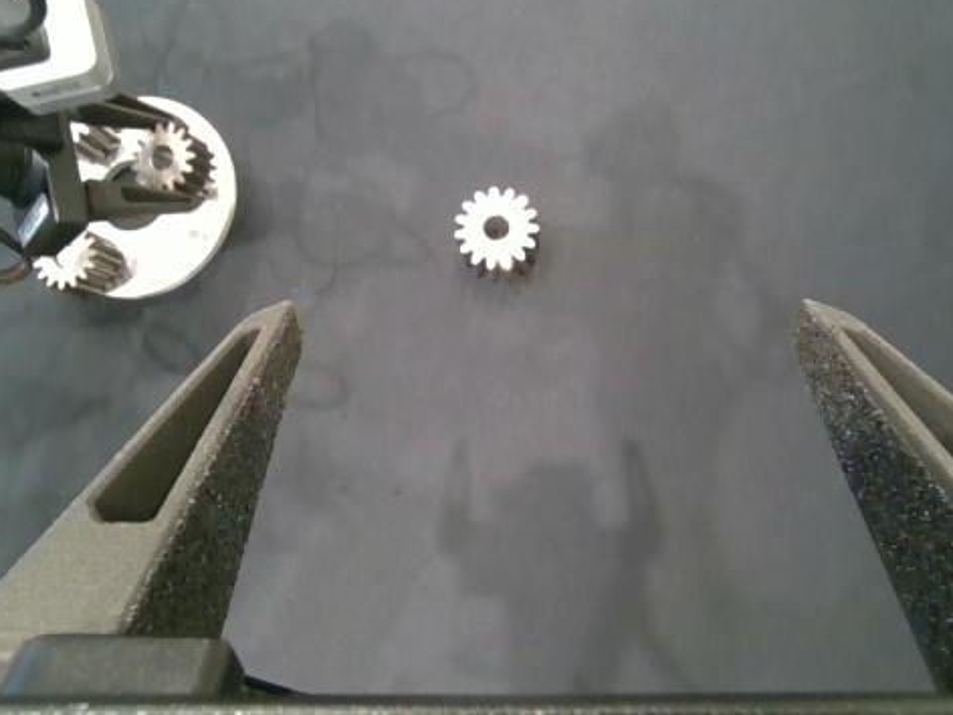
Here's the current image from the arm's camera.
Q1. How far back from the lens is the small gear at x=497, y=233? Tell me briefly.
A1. Around 16.1 inches.

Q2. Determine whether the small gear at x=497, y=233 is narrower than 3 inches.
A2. Yes

